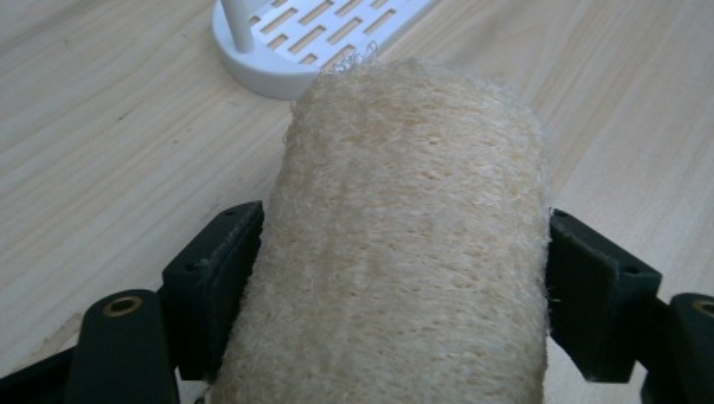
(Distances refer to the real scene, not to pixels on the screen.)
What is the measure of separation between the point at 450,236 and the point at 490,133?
0.075 feet

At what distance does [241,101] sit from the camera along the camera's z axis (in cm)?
15.5

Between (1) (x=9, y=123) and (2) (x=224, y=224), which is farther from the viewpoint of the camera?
(1) (x=9, y=123)

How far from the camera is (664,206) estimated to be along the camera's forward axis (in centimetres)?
14.3

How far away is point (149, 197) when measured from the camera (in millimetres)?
136

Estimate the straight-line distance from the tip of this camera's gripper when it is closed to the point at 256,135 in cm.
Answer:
7.1

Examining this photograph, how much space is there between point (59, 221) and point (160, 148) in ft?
0.142

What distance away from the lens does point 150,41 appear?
0.545ft

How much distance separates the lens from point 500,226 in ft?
0.212

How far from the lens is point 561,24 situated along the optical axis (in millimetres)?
181

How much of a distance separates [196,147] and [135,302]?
9.5 cm

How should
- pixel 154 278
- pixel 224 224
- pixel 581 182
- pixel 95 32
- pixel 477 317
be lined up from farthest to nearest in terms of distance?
pixel 95 32, pixel 581 182, pixel 154 278, pixel 224 224, pixel 477 317

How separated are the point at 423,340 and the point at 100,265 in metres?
0.123

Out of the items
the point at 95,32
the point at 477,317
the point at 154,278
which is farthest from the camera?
the point at 95,32

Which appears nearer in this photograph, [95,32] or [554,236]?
[554,236]

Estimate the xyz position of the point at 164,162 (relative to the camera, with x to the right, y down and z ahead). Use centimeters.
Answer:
(-7.6, -1.6, 14.2)

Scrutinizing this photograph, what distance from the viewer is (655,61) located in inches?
6.82

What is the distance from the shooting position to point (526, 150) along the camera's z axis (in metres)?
0.073

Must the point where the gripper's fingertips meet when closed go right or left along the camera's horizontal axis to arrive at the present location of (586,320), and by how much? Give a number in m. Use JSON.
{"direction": "right", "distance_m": 0.036}

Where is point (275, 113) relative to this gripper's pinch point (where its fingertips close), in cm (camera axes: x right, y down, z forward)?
(-4.4, -4.5, 4.0)

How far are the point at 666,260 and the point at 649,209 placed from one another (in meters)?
0.020

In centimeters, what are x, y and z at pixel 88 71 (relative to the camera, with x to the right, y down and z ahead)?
(-11.8, -5.7, 15.8)

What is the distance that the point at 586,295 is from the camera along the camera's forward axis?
72 millimetres

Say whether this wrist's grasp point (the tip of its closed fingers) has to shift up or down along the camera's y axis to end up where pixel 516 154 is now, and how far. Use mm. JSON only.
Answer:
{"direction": "up", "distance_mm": 17}

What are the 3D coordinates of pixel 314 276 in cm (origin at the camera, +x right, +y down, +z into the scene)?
(-0.7, 1.2, 6.1)

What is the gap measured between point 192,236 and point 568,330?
0.387ft
